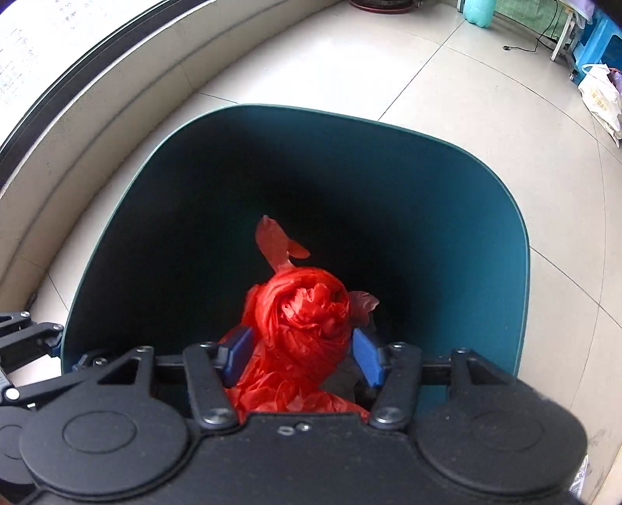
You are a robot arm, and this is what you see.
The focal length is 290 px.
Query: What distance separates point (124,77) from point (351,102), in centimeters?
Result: About 49.9 centimeters, straight-line.
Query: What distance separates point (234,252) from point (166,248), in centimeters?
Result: About 8.2 centimeters, straight-line.
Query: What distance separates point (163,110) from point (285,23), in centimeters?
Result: About 48.4 centimeters, straight-line.
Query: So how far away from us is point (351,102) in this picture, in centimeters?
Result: About 51.4 centimeters from the camera.
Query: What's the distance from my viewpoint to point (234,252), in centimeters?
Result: It's about 29.1 centimeters away.
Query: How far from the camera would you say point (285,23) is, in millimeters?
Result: 670 millimeters, roughly.
